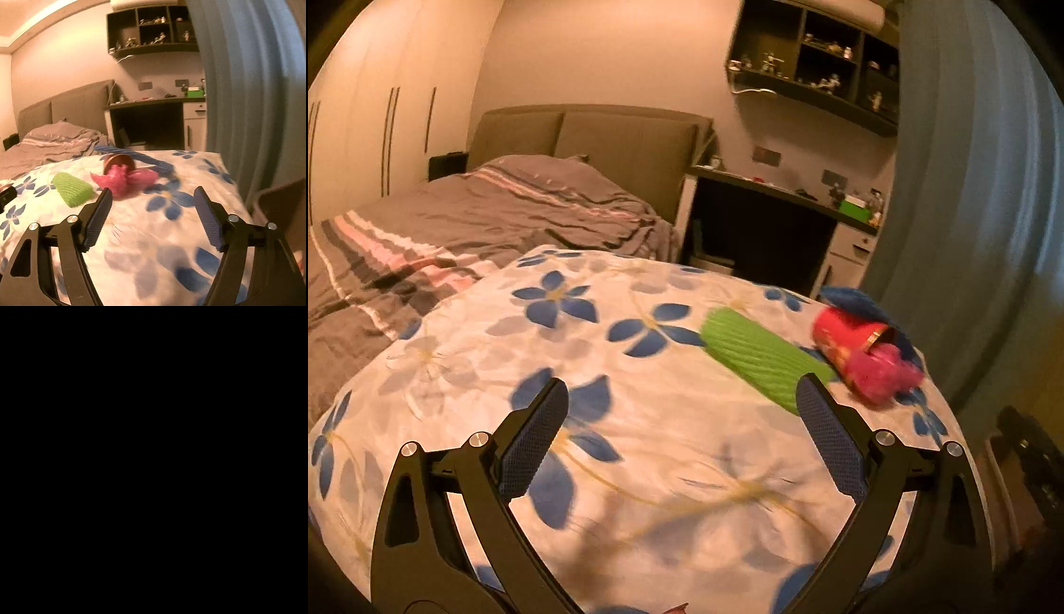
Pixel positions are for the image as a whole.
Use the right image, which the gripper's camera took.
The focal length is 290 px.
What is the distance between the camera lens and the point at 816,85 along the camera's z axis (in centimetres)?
112.6

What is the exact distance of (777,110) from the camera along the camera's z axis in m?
1.41

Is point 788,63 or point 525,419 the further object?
point 788,63

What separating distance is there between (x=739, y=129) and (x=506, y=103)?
184.3 cm

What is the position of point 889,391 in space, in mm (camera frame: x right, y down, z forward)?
(195, 85, 211)

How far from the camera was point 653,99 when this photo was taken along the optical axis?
4.856 feet

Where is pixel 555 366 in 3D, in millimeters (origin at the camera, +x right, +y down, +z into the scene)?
(-100, 50, 207)

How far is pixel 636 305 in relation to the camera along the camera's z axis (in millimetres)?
320

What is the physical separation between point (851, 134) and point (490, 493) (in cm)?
203.4

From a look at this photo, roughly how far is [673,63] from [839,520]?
204.3 cm

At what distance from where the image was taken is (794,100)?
4.413 feet

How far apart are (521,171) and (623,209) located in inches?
25.66

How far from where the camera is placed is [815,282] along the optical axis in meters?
1.29

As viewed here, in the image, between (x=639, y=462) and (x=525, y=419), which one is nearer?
(x=525, y=419)

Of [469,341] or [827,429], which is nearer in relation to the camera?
[827,429]

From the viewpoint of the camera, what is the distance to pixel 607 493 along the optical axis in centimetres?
12.9

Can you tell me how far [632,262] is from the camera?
1.394ft

